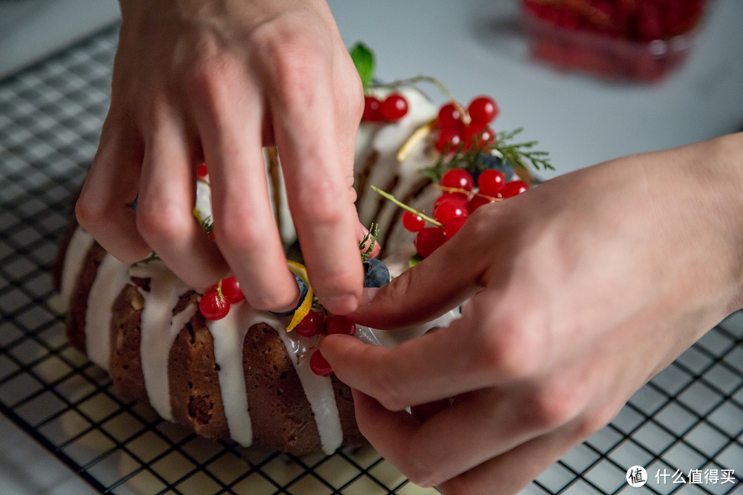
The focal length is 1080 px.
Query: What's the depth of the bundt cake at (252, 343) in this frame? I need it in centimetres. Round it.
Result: About 41 centimetres.
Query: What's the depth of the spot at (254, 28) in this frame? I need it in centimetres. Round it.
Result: About 32 centimetres.
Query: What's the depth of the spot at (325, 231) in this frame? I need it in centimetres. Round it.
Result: About 31 centimetres.
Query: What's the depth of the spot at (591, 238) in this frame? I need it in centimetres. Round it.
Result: About 31 centimetres.
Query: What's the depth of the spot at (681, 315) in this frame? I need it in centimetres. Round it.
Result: About 33 centimetres.
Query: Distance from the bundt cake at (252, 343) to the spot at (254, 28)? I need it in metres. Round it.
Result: It's about 0.13 metres.
